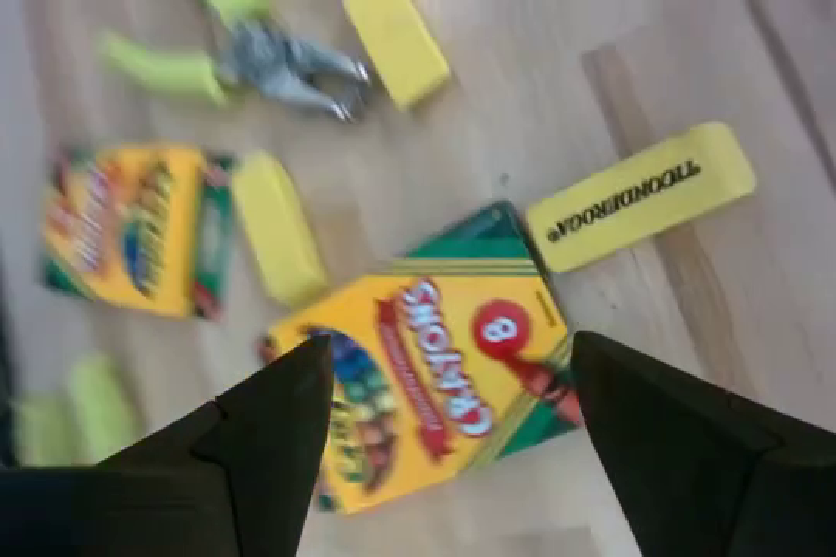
Width-wise, the yellow eraser comes in at 2.2 centimeters.
In camera coordinates, the yellow-green crayon box has a depth of 16.1 centimeters.
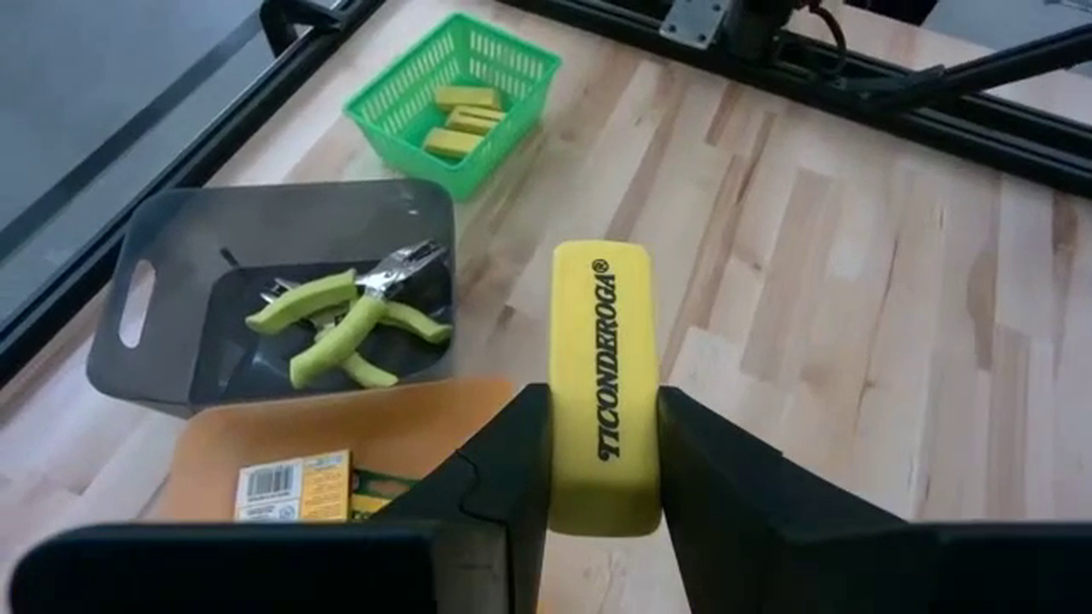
Width-wise, the yellow block printed TICONDEROGA comes in at 1.9 centimeters.
In camera coordinates, the green basket has a depth of 45.1 centimeters.
